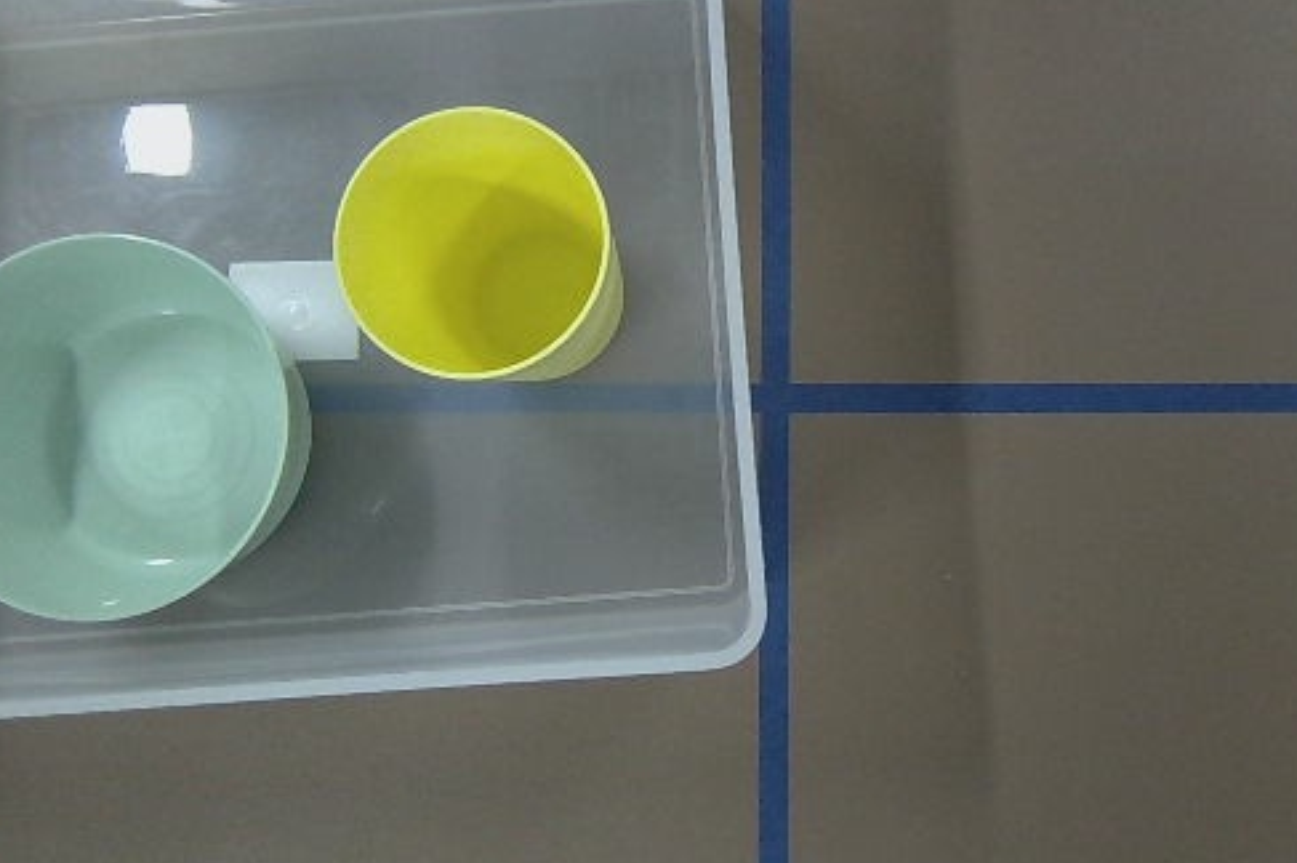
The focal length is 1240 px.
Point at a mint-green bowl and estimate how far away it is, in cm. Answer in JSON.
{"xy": [123, 422], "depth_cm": 42.5}
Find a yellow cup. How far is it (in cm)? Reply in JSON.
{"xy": [472, 246], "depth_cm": 41.7}
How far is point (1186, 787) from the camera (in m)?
0.413
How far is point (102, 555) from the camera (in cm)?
41.9
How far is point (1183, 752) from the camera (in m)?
0.414
